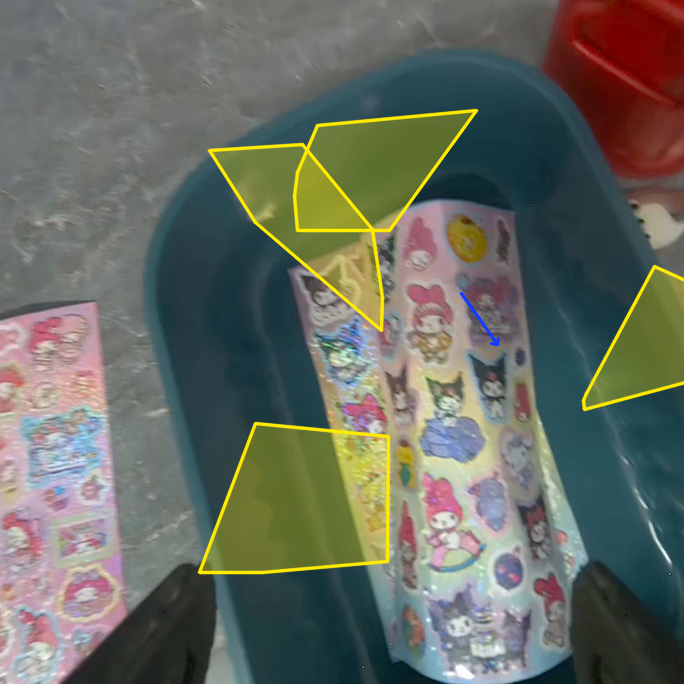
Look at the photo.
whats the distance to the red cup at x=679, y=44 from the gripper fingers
15.2 cm
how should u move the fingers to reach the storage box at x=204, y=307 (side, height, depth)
left by 7.8 cm, then up by 0.5 cm, then forward by 11.3 cm
